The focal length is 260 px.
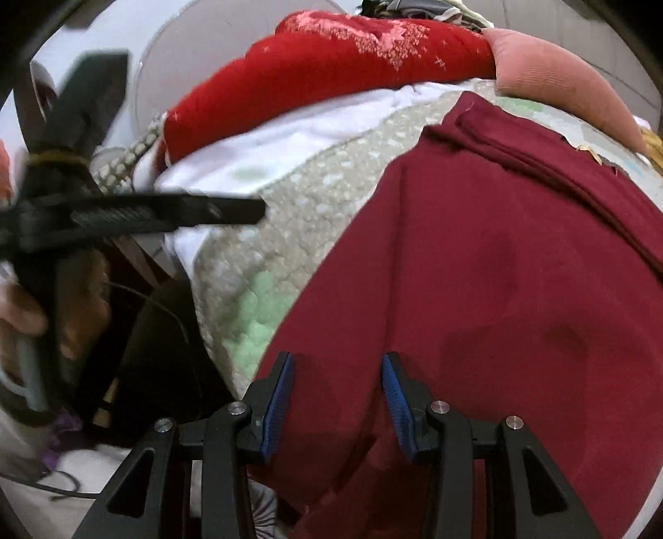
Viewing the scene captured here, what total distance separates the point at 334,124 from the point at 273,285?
0.271 m

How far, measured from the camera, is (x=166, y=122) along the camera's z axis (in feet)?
0.965

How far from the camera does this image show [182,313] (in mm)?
262

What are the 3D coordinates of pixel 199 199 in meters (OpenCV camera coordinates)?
(-0.067, -0.047, 0.110)

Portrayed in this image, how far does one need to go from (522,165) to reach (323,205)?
0.192 metres

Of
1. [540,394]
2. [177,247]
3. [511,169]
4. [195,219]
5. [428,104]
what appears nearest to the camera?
[540,394]

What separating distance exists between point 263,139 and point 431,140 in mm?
251

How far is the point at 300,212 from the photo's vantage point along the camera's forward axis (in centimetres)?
20.1

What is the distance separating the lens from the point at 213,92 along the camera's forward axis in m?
0.289

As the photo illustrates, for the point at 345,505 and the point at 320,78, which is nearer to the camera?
the point at 345,505

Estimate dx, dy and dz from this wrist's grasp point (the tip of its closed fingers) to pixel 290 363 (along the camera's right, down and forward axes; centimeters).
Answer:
(-1.9, -0.6, -2.4)

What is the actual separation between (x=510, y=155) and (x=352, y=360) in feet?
0.767

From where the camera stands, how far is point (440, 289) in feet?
0.419

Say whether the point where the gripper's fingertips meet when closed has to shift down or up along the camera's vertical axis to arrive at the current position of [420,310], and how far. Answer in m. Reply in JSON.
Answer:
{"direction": "up", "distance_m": 0.028}

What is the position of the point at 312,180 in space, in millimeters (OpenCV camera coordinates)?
(-19, -106, 224)

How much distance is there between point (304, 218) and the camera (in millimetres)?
196

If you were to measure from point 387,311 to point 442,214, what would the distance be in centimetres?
9.0

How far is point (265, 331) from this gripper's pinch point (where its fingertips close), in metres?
0.049

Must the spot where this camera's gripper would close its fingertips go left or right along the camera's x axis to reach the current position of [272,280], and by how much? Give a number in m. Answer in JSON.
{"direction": "left", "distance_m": 0.042}

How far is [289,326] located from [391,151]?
20.9cm

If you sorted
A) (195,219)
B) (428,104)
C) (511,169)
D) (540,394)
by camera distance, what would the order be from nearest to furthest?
(540,394), (195,219), (511,169), (428,104)

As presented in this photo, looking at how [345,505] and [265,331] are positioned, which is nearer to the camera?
[345,505]

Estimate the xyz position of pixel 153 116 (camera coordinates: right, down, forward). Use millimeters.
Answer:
(-789, -779, 706)

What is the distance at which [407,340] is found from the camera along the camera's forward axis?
11.6cm

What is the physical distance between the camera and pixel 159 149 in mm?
350

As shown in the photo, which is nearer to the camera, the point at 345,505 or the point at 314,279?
the point at 345,505

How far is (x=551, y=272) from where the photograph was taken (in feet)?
0.383
